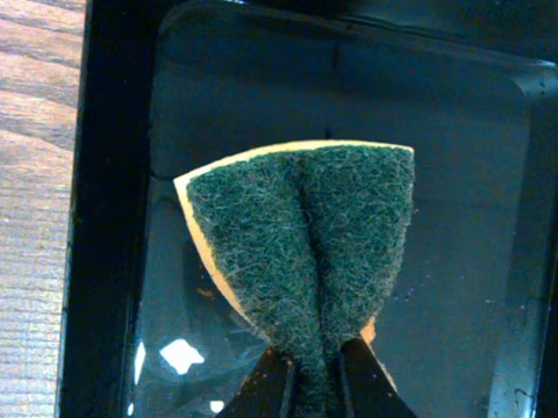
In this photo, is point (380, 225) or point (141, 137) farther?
point (141, 137)

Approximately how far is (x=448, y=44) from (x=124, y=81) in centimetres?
12.2

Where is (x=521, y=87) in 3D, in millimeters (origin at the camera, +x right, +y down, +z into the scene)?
(103, -52, 151)

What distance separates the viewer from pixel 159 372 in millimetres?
150

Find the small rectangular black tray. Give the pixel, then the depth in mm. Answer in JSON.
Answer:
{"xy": [487, 267], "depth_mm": 156}

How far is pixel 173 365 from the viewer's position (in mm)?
150

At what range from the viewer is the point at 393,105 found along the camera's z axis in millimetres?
148

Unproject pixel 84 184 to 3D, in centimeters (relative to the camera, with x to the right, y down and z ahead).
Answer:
(-5.3, -0.7, 10.8)

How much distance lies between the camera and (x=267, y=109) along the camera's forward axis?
0.475 feet

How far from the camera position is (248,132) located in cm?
14.5

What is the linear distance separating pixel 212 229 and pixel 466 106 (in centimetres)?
12.3

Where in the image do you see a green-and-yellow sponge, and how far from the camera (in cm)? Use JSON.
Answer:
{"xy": [307, 237], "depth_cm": 8.5}

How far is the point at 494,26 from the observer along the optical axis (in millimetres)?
132

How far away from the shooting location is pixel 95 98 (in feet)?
0.36

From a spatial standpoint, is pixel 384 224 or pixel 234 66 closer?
pixel 384 224

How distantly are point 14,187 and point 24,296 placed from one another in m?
0.04

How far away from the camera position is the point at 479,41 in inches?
5.61

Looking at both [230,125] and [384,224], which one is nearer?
[384,224]
